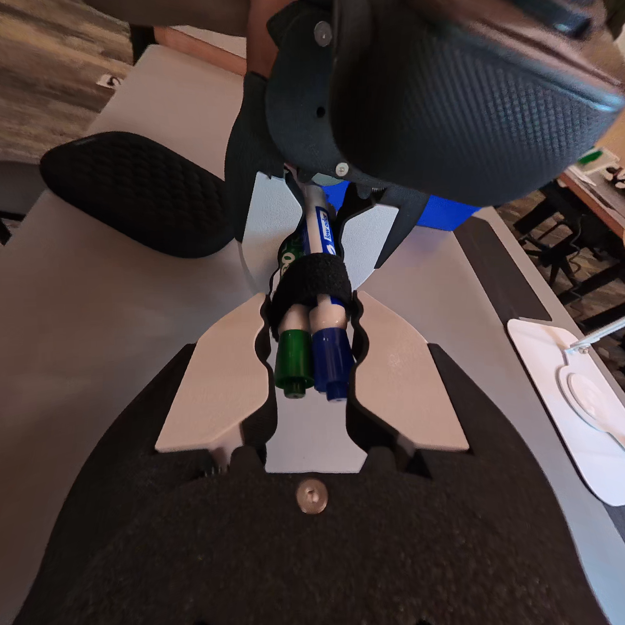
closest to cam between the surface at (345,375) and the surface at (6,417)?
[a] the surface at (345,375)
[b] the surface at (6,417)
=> [a] the surface at (345,375)
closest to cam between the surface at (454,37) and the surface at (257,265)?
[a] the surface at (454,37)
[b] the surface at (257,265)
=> [a] the surface at (454,37)
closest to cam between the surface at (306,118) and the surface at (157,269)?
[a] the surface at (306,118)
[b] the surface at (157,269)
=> [a] the surface at (306,118)
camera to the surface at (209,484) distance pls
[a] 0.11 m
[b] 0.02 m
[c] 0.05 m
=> [c] 0.05 m
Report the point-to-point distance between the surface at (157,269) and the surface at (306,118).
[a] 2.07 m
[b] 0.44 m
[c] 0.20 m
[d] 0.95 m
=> [c] 0.20 m
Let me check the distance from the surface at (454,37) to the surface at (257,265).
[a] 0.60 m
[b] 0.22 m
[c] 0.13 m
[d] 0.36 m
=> [c] 0.13 m
